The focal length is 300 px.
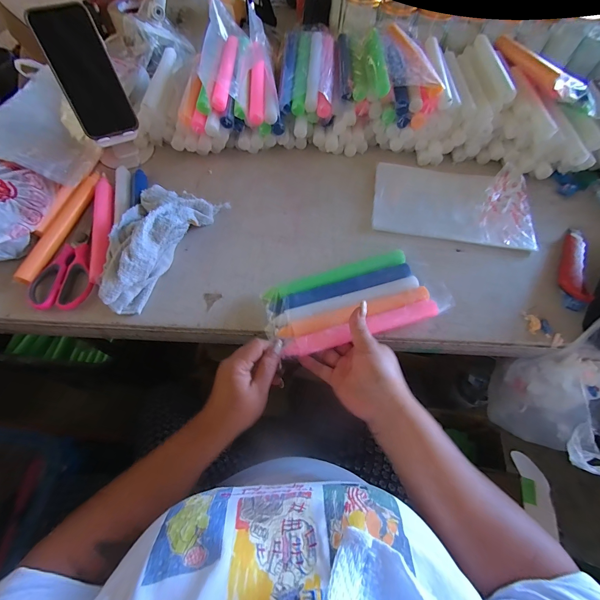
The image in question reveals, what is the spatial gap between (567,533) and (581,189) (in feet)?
3.695

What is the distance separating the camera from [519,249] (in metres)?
0.472

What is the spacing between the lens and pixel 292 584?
0.185 m

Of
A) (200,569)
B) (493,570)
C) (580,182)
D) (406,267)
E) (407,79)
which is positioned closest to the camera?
(200,569)

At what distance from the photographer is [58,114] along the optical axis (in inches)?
20.58

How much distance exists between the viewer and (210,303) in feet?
1.342

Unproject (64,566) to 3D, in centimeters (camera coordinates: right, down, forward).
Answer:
(-20.3, 23.0, 25.5)

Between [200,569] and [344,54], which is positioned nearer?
[200,569]

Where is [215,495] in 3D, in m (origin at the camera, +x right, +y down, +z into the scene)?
(-0.075, 0.172, 0.260)

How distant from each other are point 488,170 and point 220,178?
0.500 m

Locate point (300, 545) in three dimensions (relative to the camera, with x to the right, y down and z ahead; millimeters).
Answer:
(0, 172, 207)

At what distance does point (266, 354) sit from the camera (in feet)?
1.106

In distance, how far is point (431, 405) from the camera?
0.971m

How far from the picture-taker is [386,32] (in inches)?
22.41

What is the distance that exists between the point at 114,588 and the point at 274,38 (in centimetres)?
106.4

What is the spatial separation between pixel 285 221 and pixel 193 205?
142 millimetres

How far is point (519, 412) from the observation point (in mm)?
467

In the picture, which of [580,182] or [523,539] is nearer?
[523,539]

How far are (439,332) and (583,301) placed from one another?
215mm

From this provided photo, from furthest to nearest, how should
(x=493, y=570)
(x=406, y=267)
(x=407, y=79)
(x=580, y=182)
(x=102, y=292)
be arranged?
(x=580, y=182)
(x=407, y=79)
(x=406, y=267)
(x=102, y=292)
(x=493, y=570)

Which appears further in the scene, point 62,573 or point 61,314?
point 61,314

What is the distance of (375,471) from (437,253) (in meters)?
0.340

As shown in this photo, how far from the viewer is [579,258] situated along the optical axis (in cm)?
45.2
